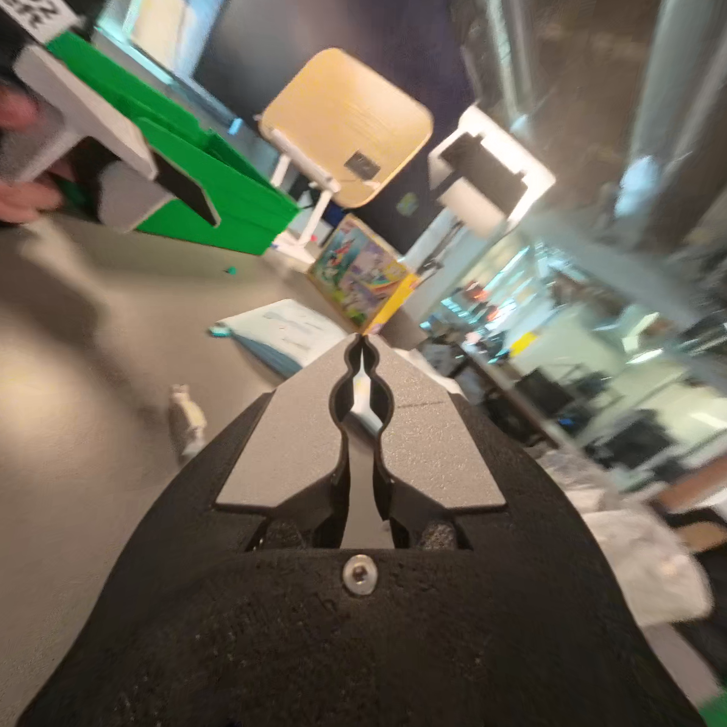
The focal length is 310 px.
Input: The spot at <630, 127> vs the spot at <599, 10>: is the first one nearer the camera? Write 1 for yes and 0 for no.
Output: 0
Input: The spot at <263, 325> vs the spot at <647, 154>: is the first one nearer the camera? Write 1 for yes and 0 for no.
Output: 1
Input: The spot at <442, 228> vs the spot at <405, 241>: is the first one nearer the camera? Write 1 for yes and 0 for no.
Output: 0
